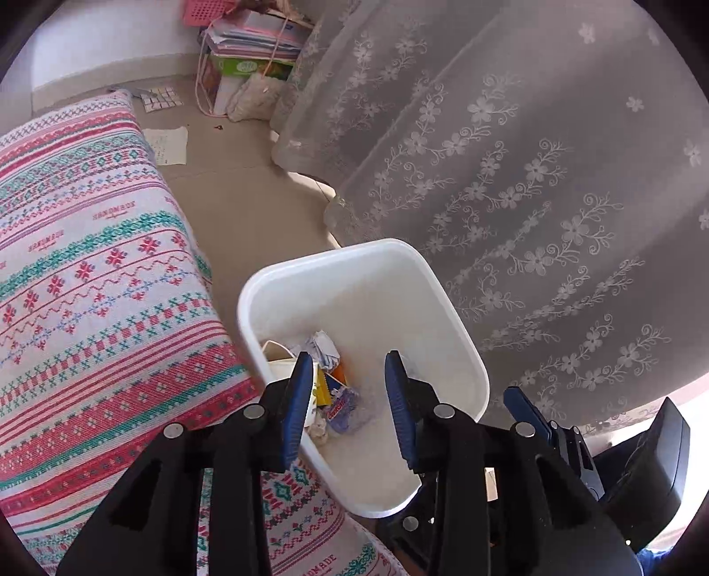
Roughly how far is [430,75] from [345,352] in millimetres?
523

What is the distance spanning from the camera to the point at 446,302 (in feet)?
0.977

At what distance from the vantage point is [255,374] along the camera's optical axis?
174 millimetres

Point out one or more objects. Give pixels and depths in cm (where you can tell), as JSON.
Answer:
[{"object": "white trash bin", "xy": [465, 346], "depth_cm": 28.7}, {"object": "lace curtain", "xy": [532, 177]}]

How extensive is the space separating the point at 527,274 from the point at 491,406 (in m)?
0.276

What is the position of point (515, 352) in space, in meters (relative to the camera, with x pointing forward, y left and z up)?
(0.433, -0.309, -0.110)

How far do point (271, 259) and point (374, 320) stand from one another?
259 mm

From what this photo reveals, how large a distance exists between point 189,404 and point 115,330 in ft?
0.224

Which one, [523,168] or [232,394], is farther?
[523,168]

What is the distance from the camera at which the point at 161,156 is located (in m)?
0.474

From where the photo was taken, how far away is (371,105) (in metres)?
0.464

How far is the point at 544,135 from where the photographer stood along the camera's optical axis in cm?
28.4

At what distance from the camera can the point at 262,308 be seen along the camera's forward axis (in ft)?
0.701

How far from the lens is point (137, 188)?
0.167 meters

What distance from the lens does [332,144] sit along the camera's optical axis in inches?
21.54

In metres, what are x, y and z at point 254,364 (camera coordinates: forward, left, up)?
(0.172, 0.064, -0.048)

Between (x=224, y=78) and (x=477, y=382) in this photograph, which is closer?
(x=477, y=382)

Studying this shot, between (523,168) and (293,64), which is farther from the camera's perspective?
(293,64)
